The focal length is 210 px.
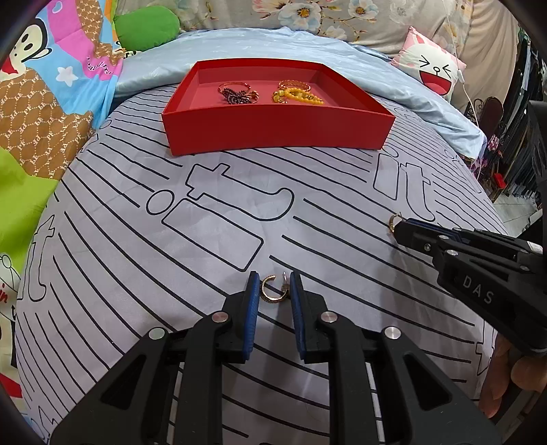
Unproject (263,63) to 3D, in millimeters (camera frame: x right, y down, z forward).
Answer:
(-18, -287, 300)

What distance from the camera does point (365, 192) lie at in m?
0.18

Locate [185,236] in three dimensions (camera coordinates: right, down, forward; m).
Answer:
(-0.062, 0.009, 0.138)

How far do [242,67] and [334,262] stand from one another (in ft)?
1.18

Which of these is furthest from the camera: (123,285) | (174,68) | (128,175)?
(174,68)

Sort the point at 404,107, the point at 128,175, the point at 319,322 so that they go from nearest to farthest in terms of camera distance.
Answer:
1. the point at 319,322
2. the point at 128,175
3. the point at 404,107

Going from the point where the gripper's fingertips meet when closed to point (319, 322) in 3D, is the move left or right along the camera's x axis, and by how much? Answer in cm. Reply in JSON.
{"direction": "right", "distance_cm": 1.8}

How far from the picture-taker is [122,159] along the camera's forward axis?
179mm

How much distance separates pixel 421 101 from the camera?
1.235 ft

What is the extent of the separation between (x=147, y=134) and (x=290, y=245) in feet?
0.71

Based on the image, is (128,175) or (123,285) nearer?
(123,285)

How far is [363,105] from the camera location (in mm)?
232

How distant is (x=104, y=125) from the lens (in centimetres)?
22.3

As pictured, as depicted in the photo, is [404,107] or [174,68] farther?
[404,107]

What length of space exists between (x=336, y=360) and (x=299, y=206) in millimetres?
121

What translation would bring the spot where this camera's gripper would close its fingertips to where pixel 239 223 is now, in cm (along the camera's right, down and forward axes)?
(-2.4, -3.4, 1.8)

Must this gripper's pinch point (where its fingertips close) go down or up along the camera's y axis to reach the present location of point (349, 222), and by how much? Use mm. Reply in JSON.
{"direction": "up", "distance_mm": 35}

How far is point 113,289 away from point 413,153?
361 mm

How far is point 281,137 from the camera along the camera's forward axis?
192mm

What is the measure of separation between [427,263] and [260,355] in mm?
150

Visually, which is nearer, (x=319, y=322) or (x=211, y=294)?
(x=319, y=322)

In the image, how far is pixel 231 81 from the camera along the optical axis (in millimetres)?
315

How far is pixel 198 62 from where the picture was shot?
0.27m

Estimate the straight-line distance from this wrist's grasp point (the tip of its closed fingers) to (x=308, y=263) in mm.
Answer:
25

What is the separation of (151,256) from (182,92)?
0.657 ft

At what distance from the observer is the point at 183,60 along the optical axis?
0.31m

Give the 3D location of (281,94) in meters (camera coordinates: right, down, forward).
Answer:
(0.013, -0.195, 0.278)
